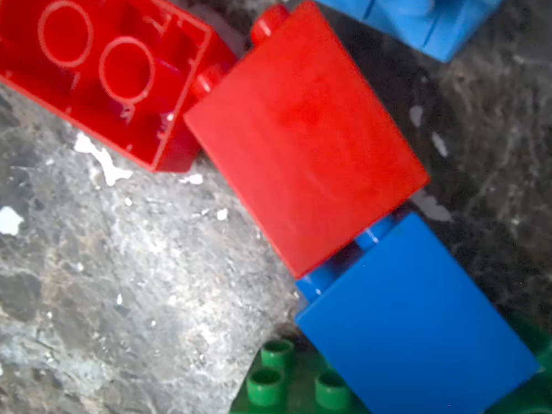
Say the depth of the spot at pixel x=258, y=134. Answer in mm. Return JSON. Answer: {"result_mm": 73}
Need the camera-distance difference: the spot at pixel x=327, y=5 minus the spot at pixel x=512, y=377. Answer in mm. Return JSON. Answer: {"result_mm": 30}
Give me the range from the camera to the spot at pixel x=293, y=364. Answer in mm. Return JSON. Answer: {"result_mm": 96}
